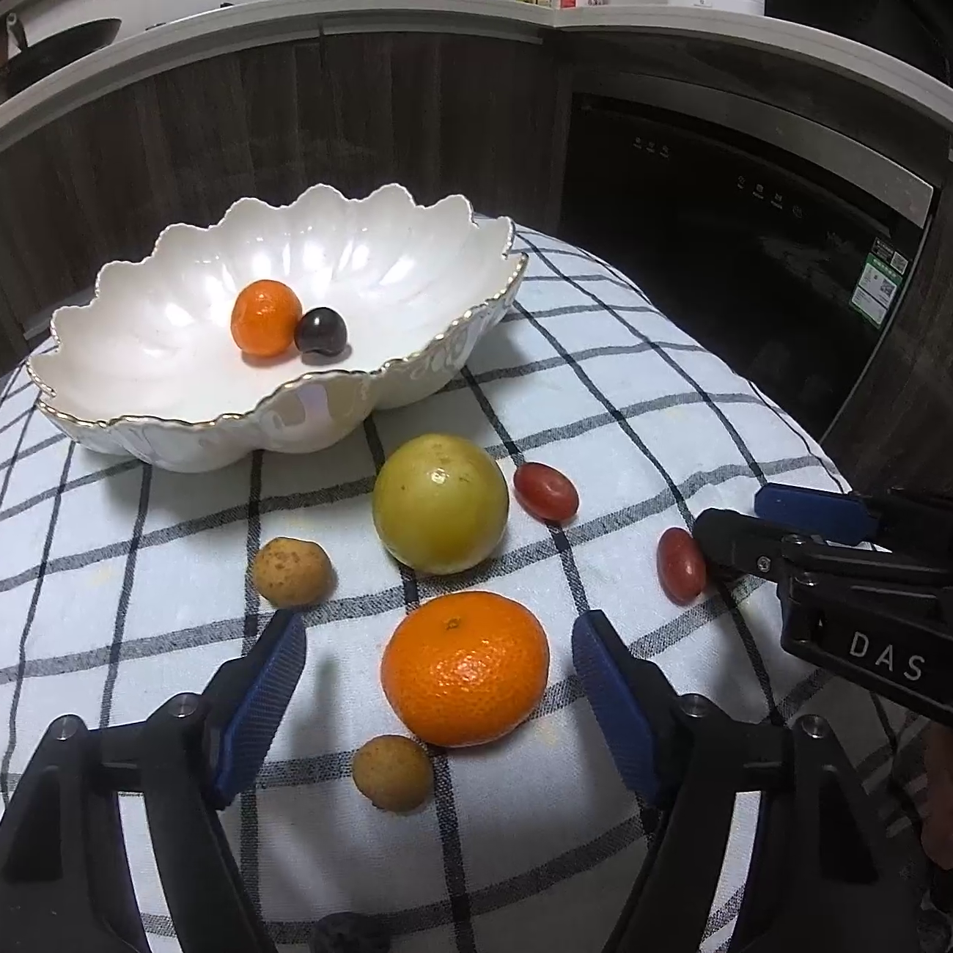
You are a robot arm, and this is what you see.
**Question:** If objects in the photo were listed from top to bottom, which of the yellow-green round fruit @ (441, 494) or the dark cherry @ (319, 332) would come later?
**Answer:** the yellow-green round fruit

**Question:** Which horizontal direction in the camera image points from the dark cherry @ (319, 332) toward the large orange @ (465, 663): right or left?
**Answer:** right

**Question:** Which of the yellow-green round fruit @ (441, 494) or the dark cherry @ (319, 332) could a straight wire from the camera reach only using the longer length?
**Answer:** the dark cherry

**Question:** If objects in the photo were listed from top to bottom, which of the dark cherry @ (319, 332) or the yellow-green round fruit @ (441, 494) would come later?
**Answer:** the yellow-green round fruit

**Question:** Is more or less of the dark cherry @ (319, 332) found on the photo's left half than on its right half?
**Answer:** more

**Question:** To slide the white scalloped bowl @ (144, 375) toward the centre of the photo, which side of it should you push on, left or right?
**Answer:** left

